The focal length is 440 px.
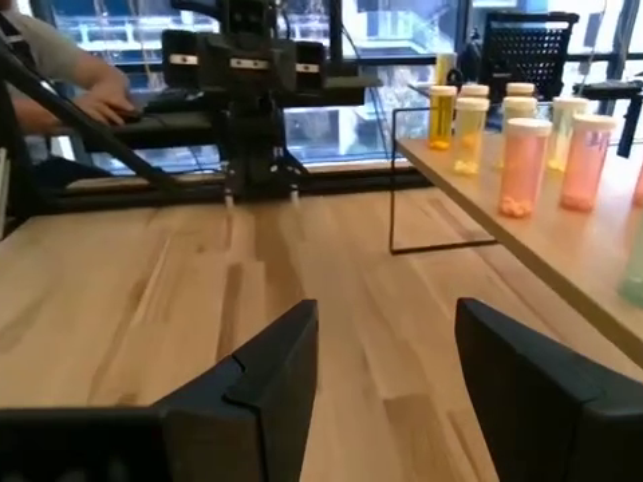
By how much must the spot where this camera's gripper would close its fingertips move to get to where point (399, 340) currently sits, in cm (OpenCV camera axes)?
(5.5, 7.4, 29.3)

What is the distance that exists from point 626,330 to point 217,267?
0.446 metres

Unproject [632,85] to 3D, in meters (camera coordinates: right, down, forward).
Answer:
(1.813, -0.911, 2.385)

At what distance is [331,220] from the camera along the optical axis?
0.656 m

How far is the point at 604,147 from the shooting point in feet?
0.870

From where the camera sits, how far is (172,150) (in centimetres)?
107.7

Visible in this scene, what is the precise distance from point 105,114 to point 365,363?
93.4 centimetres

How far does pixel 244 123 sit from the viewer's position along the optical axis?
0.690 metres

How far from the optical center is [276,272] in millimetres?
523

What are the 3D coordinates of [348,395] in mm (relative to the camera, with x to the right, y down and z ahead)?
(22, 122, 343)

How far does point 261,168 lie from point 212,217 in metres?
0.119

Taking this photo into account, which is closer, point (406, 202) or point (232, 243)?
point (232, 243)

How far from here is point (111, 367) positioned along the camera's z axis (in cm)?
38.5

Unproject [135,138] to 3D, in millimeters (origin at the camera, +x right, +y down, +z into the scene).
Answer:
(-430, -239, 1042)

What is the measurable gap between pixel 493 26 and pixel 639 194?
2.156m

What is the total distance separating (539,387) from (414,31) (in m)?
3.925

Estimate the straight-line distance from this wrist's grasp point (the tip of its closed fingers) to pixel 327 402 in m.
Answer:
0.254

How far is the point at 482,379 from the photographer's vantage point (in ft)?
0.285

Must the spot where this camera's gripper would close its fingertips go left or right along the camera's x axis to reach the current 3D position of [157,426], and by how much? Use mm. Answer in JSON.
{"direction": "left", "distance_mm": 32}

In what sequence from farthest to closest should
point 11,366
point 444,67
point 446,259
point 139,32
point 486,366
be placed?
point 139,32
point 444,67
point 446,259
point 11,366
point 486,366

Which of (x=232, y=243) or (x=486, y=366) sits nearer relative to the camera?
(x=486, y=366)

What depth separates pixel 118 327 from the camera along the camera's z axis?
437 millimetres

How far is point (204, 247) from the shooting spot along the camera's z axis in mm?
590

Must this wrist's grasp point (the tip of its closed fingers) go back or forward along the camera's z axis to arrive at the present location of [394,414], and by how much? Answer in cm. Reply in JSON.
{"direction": "forward", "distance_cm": 21.6}

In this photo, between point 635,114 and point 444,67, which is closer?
point 444,67

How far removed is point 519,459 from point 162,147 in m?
1.113

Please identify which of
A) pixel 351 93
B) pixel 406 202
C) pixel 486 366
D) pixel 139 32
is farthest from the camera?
pixel 139 32
